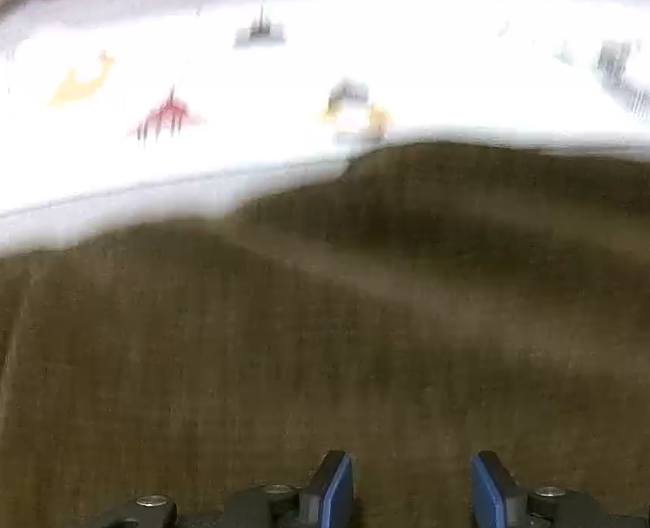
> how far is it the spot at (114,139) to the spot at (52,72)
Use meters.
Looks like 0.206 m.
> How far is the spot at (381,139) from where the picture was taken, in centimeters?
It's roughly 36.1 cm from the lens.
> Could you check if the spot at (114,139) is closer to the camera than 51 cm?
yes
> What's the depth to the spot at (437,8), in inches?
It's roughly 22.2 in from the lens.
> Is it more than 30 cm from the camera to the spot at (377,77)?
yes
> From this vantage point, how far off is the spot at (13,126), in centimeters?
That's 43.4 cm.
